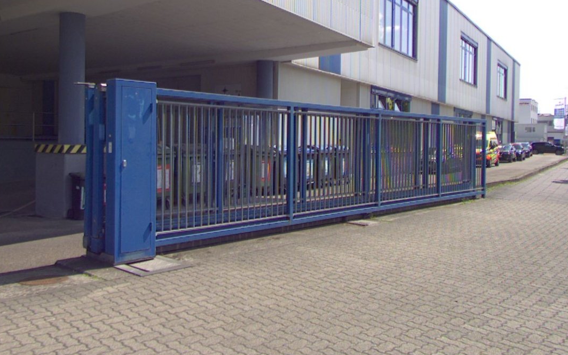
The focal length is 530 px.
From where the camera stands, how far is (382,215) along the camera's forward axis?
1081 centimetres

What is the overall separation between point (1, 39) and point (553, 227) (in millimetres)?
14777

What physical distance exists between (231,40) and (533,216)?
29.2 feet

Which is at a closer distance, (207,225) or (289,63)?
(207,225)

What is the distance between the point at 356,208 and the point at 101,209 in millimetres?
5266

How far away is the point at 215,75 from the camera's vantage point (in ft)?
62.7

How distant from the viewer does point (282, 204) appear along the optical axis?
8787mm

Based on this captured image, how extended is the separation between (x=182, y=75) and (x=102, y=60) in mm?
3071

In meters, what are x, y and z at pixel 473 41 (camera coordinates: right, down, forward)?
(14.38, -10.10, 42.65)

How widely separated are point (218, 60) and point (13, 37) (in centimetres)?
672

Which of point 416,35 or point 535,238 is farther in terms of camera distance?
point 416,35

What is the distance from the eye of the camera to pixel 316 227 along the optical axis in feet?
29.9

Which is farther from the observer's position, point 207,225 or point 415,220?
point 415,220

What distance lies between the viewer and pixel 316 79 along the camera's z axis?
20.3m

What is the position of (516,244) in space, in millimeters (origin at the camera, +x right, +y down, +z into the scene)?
(3398, 944, 8523)

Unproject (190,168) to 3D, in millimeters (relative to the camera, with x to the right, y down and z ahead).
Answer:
(-1237, -113, 6859)

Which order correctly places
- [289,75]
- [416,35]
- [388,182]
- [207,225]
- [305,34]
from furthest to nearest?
[416,35]
[289,75]
[305,34]
[388,182]
[207,225]

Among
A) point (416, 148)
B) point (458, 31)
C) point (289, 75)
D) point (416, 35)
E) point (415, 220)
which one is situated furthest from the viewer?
point (458, 31)

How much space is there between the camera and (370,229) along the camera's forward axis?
29.8ft

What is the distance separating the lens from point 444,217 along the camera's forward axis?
1085 centimetres

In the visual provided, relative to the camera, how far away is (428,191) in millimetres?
12703

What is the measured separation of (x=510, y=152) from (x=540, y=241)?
138 feet

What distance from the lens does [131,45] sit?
16079mm
